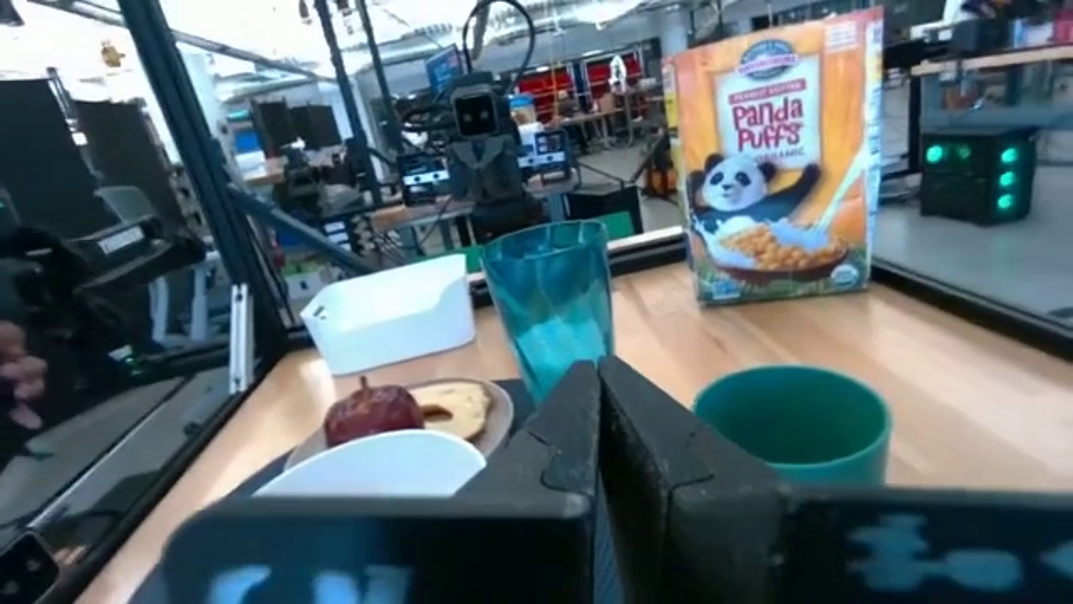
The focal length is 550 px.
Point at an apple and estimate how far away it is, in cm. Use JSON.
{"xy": [378, 410], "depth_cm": 35.8}
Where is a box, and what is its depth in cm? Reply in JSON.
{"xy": [773, 93], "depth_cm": 51.1}
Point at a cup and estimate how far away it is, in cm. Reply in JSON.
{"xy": [798, 413], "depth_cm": 25.5}
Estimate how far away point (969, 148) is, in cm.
307.4
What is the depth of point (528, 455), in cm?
6.7
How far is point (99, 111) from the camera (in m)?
3.04
